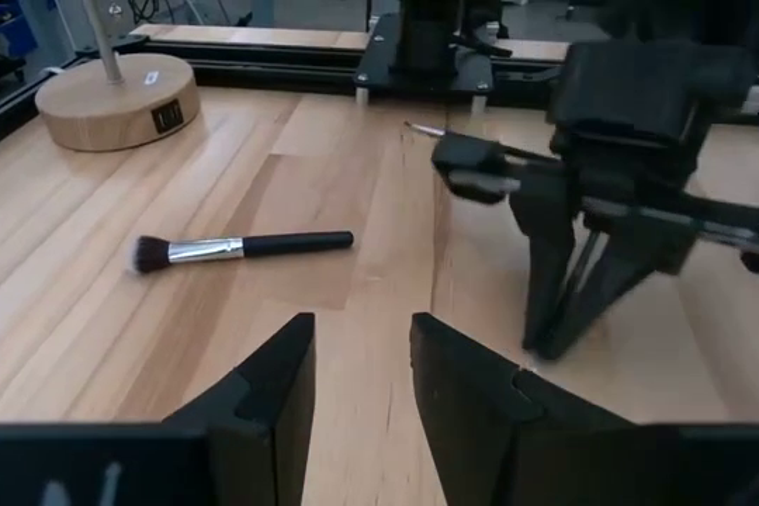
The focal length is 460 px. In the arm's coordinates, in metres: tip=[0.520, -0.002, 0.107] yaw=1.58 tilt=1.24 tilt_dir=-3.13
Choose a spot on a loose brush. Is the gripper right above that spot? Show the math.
Loose brush: pixel (241, 249)
Going straight down, the gripper lands: below the image
Gap right in the image ≈ -0.061 m
Gap up in the image ≈ 0.146 m
Image right, in the arm's axes = (cos(yaw), sin(yaw)) = (cos(1.58), sin(1.58)) = (-0.009, 1.000)
Image up, in the arm's axes = (-sin(yaw), cos(yaw)) = (-1.000, -0.009)
Move = gap right * image right + gap up * image up = -0.061 * (-0.009, 1.000) + 0.146 * (-1.000, -0.009) = (-0.145, -0.062) m
Target = tip + move = (0.520, -0.002) + (-0.145, -0.062) = (0.375, -0.064) m
Length of the move = sqrt((-0.145)^2 + (-0.062)^2) = 0.158 m
Lined up (within 0.02 m)? 0.158 >= 0.02, so no
